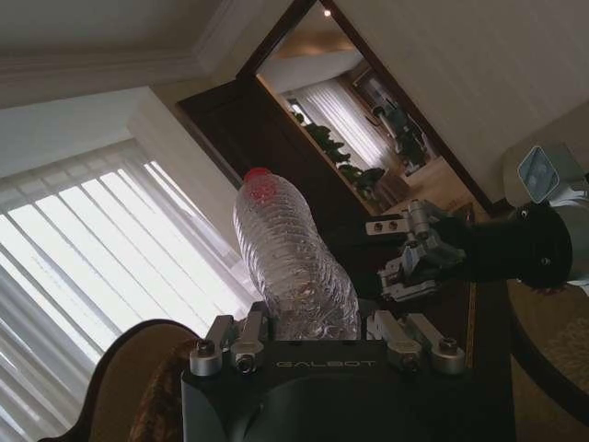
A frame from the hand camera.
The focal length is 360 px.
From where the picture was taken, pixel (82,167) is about 2.73 m away.
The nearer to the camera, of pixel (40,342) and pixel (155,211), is pixel (40,342).
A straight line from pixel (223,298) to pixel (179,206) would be 0.89 m long.
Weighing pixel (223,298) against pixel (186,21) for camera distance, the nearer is pixel (186,21).
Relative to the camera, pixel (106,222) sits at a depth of 2.62 m.
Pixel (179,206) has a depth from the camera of 3.15 m.
